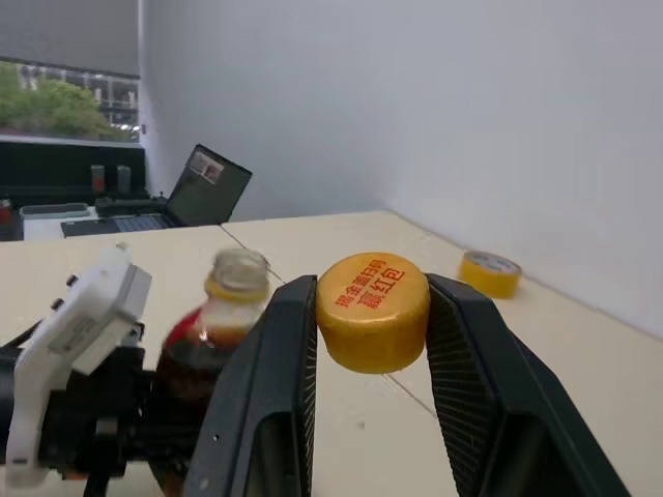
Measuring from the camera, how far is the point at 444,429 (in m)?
0.083

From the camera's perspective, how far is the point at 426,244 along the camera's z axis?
2.702 feet

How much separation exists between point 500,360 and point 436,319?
0.077 feet

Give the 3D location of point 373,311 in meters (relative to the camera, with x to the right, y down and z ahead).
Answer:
(0.010, 0.014, 0.088)

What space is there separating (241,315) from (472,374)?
146 millimetres

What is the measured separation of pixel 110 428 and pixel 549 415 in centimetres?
19.7

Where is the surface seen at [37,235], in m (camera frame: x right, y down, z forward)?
(-0.643, -0.027, 0.892)

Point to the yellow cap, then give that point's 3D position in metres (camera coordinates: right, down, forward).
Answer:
[373,312], at (0.010, 0.014, 0.087)

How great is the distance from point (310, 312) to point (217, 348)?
0.125 m

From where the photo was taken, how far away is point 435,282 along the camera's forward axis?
9.5 cm

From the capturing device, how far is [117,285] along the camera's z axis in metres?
0.175

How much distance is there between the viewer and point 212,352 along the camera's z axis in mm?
191

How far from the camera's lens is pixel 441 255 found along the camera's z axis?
0.782m

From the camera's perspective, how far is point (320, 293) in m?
0.095

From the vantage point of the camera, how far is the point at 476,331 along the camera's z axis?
0.238 ft

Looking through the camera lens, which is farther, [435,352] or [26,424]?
[26,424]

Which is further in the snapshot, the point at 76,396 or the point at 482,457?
the point at 76,396
